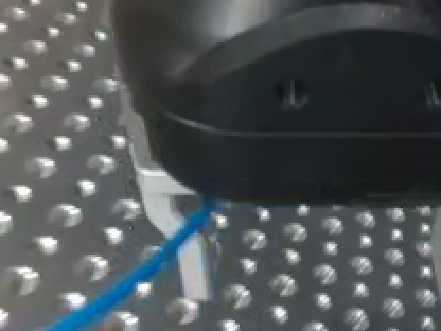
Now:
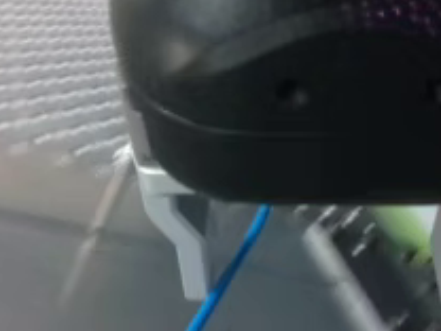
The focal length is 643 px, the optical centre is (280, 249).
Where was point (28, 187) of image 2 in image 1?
out of view
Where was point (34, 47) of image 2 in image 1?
out of view
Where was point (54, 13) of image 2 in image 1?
out of view
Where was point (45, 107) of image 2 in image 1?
out of view
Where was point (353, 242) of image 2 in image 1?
out of view
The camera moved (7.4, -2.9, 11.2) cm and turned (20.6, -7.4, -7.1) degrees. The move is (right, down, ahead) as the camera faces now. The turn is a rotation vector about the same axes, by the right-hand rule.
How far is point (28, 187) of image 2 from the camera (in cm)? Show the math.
In image 1: out of view, so can't triangulate
Depth ≈ 27.6 cm
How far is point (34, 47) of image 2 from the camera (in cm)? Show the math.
In image 1: out of view, so can't triangulate
Depth ≈ 39.8 cm
